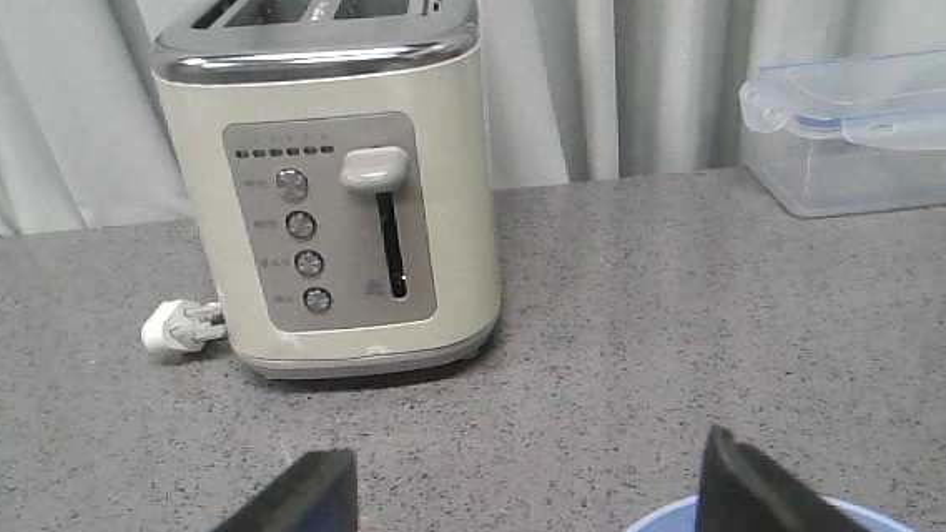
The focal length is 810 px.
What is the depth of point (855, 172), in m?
0.558
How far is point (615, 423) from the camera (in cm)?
41.0
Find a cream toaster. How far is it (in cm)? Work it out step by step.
Location: (323, 87)
Opposite edges: (187, 183), (486, 156)
Size in pixels = sqrt((486 - 187)^2 + (183 - 156)^2) = 300 px
Actual size ≈ 14.0 cm
Distance from the camera = focal length * actual size / size in pixels = 810 * 14.0 / 300 = 37.8 cm
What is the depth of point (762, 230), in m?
0.572
